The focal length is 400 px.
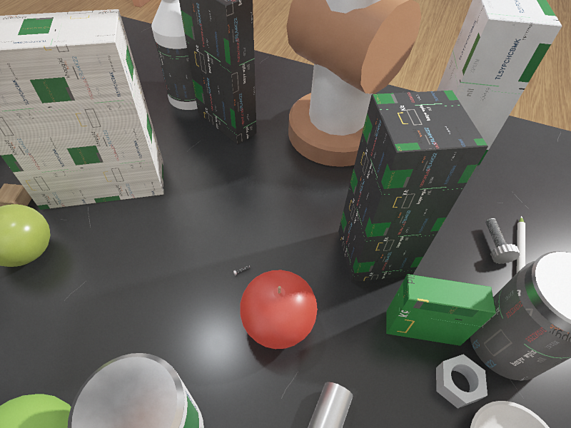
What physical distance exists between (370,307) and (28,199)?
433 millimetres

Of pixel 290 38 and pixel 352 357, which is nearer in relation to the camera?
pixel 352 357

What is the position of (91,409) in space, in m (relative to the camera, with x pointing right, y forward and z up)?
(-0.126, 0.257, -0.127)

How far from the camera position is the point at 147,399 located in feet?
0.86

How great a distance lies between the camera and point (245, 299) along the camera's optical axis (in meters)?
0.37

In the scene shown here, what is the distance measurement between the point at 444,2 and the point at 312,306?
263.4 centimetres

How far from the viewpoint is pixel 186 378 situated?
0.38m

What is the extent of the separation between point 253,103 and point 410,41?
21.3 cm

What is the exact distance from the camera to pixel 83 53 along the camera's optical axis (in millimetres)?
352

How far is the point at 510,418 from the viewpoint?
355 mm

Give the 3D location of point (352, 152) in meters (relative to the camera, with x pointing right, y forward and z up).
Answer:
(0.089, 0.531, 0.083)

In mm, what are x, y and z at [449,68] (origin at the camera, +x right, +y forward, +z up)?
(214, 518, 190)

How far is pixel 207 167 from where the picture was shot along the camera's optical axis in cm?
54.5

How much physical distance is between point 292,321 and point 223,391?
0.10 metres

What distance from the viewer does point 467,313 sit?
34.8 cm

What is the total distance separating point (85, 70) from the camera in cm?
36.3

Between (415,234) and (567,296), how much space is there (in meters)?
0.13

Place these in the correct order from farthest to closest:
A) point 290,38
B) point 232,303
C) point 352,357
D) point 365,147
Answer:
point 290,38
point 232,303
point 352,357
point 365,147

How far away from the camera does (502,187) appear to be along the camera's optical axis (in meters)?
0.54

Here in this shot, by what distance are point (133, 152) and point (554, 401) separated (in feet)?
1.64

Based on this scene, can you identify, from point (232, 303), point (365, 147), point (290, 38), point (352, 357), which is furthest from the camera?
point (290, 38)

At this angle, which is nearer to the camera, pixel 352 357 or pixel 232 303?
pixel 352 357
